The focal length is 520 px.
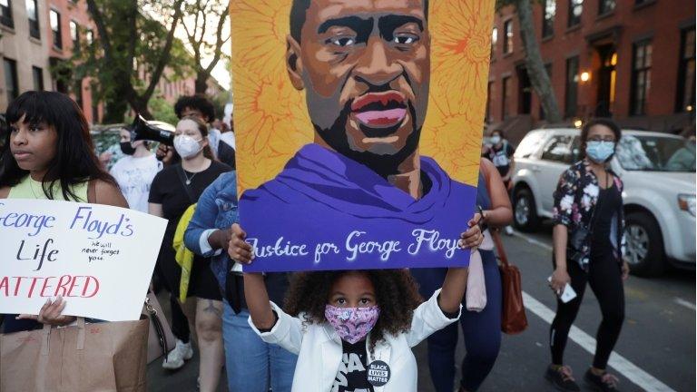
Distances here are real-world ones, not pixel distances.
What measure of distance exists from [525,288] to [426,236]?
4.67 meters

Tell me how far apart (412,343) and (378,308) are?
0.22 meters

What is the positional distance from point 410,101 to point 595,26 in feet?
73.1

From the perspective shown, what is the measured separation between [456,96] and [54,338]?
165 centimetres

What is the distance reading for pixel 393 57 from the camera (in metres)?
1.72

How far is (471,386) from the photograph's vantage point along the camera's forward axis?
3.01 m

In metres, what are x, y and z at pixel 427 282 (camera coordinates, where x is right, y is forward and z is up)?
(0.44, 2.89, -0.49)

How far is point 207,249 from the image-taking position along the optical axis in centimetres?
258

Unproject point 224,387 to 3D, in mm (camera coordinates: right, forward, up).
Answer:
(-875, 3643, -1356)

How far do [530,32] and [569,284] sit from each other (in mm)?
13604

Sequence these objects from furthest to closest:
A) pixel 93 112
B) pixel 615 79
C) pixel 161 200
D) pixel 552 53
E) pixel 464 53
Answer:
1. pixel 93 112
2. pixel 552 53
3. pixel 615 79
4. pixel 161 200
5. pixel 464 53

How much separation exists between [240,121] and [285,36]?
0.31 m

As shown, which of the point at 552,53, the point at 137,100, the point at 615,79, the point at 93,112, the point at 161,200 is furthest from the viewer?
the point at 93,112

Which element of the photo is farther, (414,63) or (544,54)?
(544,54)

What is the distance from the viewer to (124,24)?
54.9 feet

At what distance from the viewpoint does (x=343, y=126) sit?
1762 millimetres

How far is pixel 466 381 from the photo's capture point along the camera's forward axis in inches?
119

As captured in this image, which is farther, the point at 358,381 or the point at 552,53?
the point at 552,53

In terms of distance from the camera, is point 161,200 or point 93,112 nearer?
point 161,200

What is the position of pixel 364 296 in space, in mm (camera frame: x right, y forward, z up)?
(61, 1979, -385)

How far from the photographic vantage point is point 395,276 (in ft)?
6.95

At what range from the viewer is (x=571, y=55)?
22359 millimetres

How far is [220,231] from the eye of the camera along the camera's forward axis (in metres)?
2.47
